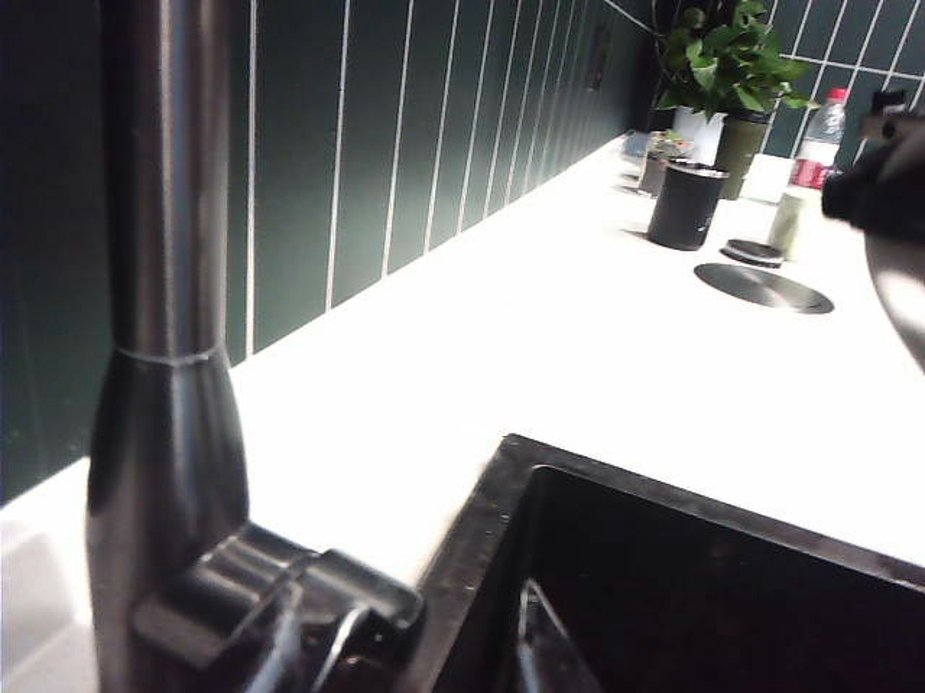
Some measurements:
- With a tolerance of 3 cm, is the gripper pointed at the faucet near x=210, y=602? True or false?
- false
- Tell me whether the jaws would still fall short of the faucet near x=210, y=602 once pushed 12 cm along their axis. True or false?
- false
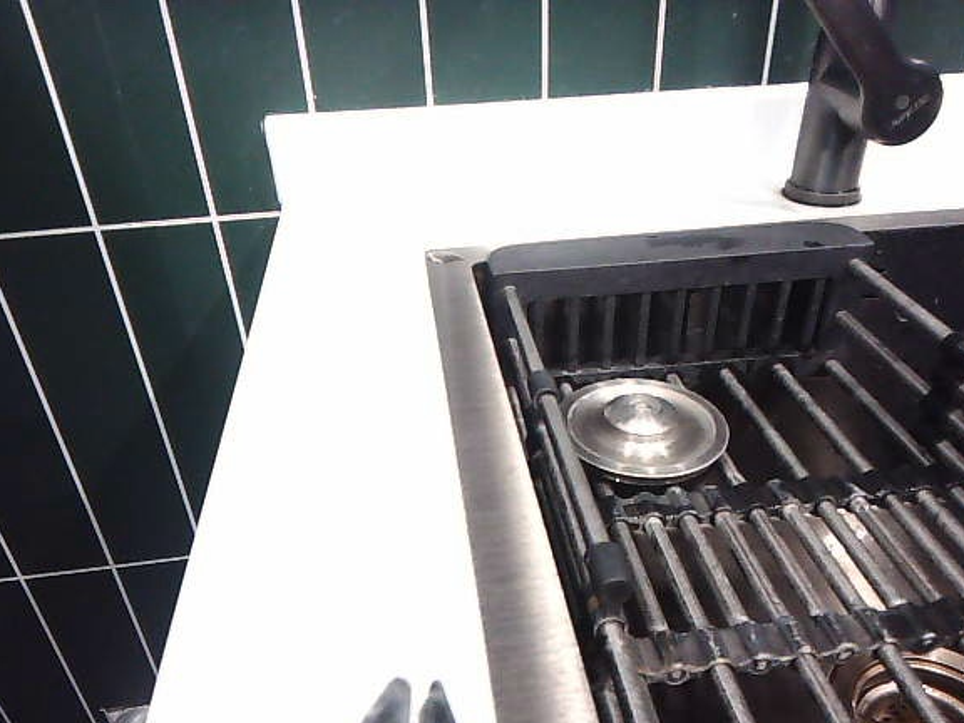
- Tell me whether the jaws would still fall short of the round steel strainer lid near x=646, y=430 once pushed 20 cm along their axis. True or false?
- true
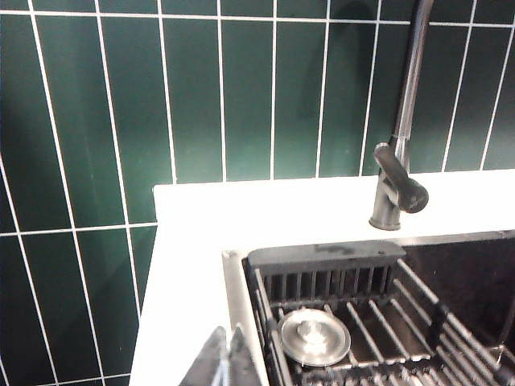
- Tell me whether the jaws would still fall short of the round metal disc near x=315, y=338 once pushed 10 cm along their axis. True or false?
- true
